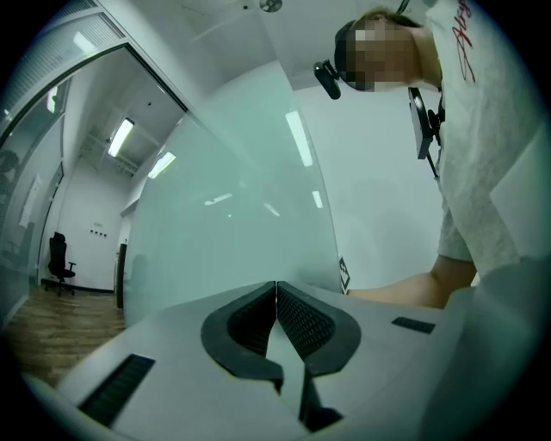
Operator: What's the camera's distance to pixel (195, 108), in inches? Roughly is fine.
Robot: It's 34 inches away.
